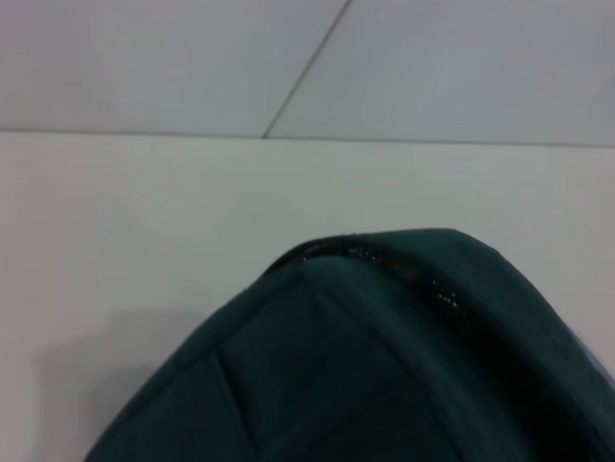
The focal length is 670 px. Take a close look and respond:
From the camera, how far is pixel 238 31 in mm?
405

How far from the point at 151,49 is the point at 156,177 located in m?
0.084

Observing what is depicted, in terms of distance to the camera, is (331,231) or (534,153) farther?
(534,153)

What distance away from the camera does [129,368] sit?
0.346 m

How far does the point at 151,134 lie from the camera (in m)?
0.455

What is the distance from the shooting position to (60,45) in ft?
1.184

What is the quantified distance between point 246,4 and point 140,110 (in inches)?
3.81

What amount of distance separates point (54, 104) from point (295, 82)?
6.34 inches

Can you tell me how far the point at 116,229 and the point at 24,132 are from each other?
0.082 meters

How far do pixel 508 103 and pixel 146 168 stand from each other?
35.5cm

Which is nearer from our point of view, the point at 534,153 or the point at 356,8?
the point at 356,8

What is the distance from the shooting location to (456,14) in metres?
0.481

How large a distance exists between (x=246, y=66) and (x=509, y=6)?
20.6cm

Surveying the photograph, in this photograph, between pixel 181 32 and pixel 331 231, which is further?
pixel 331 231

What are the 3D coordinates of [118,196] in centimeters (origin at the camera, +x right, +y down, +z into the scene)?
(-11.6, -2.1, 41.0)

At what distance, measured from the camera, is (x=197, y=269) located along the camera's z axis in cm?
40.7

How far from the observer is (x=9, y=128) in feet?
1.305

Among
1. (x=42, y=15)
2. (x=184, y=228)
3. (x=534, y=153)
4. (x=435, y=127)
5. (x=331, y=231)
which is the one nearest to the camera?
(x=42, y=15)

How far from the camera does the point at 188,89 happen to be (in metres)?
0.430

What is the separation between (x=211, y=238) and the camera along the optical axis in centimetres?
42.7

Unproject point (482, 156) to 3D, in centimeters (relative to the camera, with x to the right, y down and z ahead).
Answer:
(17.3, -7.4, 66.6)

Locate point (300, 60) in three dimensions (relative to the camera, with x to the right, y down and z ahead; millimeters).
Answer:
(-4, -114, 451)

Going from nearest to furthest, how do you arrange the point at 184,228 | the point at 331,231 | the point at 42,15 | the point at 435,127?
1. the point at 42,15
2. the point at 184,228
3. the point at 331,231
4. the point at 435,127
